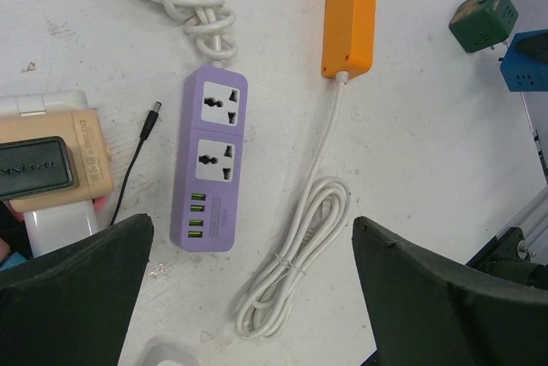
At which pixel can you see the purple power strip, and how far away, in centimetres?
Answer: x=211, y=159, 28.9 cm
